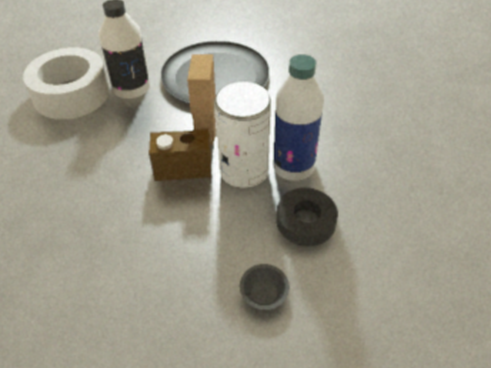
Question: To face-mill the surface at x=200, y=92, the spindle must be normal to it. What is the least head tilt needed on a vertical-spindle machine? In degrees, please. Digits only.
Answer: 90

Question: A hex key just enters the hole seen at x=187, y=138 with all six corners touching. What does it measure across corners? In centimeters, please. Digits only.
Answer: 1.9

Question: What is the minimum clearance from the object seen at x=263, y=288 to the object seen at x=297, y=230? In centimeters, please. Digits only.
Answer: 4.5

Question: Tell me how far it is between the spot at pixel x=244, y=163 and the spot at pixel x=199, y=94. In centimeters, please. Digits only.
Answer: 10.6

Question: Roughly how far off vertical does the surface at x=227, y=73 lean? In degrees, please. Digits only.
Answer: 90

